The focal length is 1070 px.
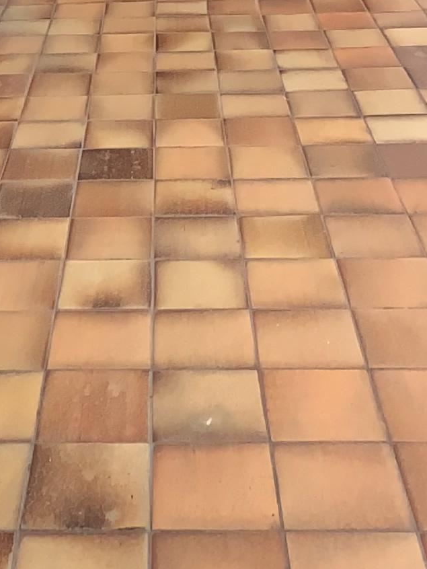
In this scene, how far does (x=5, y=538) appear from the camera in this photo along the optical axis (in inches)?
81.9

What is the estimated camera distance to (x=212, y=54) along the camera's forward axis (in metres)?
4.42

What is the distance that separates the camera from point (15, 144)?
362cm

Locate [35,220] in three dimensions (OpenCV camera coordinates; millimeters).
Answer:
(-526, -187, 3171)

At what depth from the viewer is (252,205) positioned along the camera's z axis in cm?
325

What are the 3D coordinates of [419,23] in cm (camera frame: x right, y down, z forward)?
(92, -116, 475)

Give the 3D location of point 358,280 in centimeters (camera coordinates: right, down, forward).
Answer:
(38, -1, 289)

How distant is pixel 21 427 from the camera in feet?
7.73

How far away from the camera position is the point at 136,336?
8.75ft

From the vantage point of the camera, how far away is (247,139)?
3.67m

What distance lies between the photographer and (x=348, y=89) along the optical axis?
13.3 ft

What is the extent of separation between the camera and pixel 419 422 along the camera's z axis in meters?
2.39
